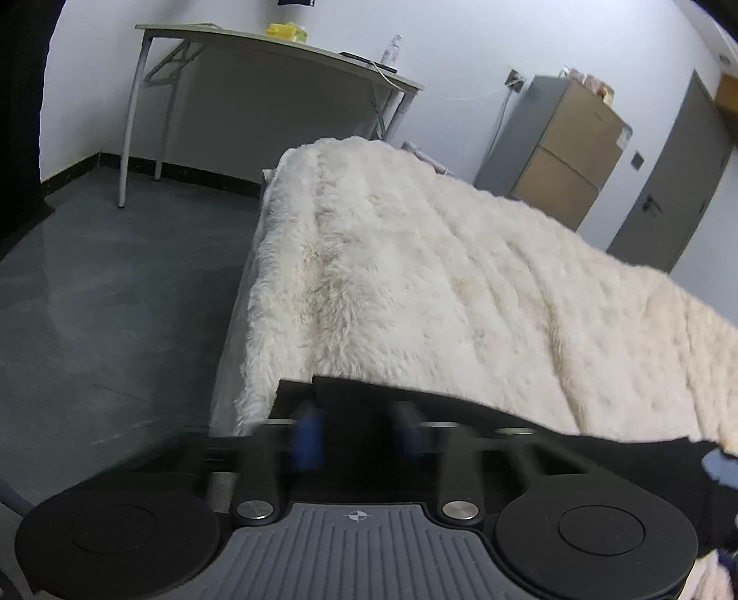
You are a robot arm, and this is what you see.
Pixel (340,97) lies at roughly 120.0cm from the camera.
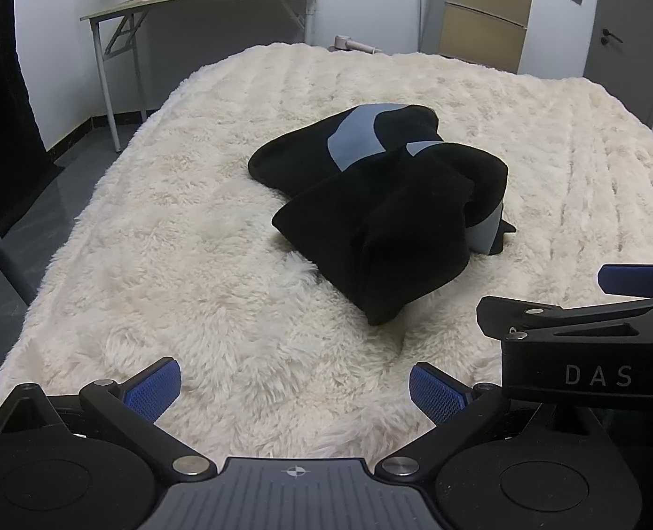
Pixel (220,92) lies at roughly 50.2cm from the camera.
